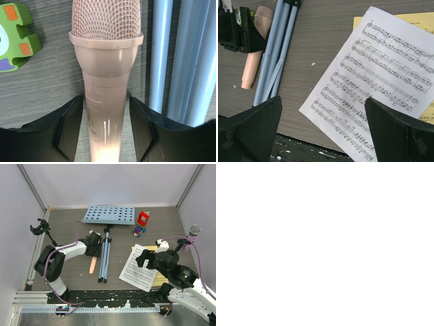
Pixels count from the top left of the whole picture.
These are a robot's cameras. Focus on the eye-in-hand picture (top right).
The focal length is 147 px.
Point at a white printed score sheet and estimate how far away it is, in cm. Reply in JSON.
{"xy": [387, 74], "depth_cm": 30.1}
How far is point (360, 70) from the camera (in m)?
0.32
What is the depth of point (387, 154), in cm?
9.7
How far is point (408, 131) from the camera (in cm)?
7.3
